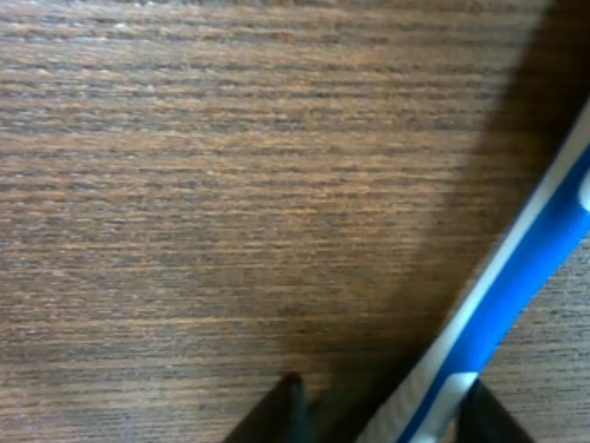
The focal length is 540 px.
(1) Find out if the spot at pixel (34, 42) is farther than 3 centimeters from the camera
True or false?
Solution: true
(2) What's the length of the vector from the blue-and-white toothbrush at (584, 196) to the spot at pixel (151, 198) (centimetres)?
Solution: 5.7
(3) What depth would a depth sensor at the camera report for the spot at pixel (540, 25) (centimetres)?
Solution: 6.2
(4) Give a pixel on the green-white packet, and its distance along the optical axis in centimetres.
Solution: no green-white packet in this image
